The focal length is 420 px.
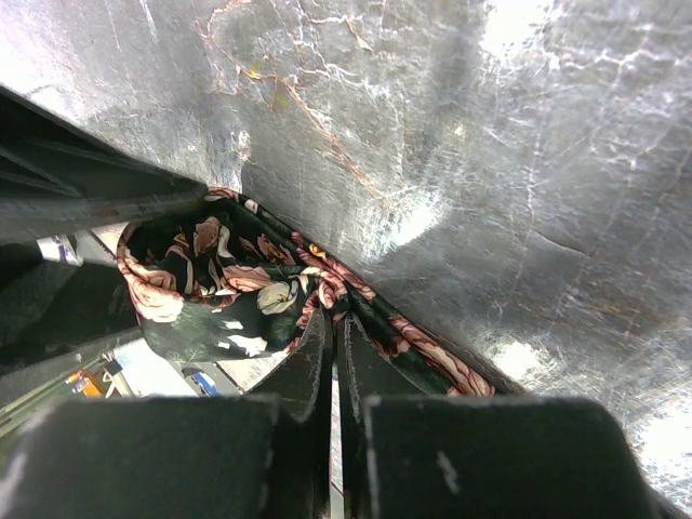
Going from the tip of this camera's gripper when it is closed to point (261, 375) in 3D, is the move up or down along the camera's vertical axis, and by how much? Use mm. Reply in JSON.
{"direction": "down", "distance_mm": 52}

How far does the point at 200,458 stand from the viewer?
31mm

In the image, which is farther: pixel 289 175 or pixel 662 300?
pixel 289 175

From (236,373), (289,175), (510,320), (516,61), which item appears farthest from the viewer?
(236,373)

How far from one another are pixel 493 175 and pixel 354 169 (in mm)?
40

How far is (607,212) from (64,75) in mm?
264

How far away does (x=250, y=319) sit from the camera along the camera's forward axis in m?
0.138

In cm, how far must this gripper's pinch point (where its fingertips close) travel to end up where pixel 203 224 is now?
6.0

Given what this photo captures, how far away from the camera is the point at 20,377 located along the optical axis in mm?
145

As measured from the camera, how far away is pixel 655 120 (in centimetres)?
6.5

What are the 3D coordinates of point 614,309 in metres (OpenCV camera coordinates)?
(0.056, 0.010, 0.086)

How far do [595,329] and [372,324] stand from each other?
2.60 inches

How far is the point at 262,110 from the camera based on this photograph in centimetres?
12.9

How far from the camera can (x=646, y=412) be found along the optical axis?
9.4 centimetres

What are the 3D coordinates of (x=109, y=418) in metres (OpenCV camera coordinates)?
(-0.019, 0.013, 0.033)

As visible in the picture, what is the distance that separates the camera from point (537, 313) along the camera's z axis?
99 millimetres

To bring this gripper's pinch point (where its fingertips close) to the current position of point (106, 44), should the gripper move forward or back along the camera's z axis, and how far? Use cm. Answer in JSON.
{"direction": "forward", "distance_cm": 2.5}

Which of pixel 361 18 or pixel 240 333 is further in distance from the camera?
pixel 240 333

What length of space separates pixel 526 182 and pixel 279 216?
0.092m

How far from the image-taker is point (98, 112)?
0.723 feet

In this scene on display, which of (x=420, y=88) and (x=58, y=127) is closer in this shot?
(x=420, y=88)

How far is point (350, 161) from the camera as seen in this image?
0.376 ft

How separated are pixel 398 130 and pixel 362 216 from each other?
3.1 cm

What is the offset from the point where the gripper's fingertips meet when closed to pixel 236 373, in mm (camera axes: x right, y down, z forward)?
(-75, 61, 154)

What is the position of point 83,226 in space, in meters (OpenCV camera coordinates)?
(-0.078, -0.010, 0.126)

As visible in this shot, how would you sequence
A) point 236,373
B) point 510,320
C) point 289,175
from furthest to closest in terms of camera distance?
1. point 236,373
2. point 289,175
3. point 510,320

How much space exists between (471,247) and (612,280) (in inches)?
1.19
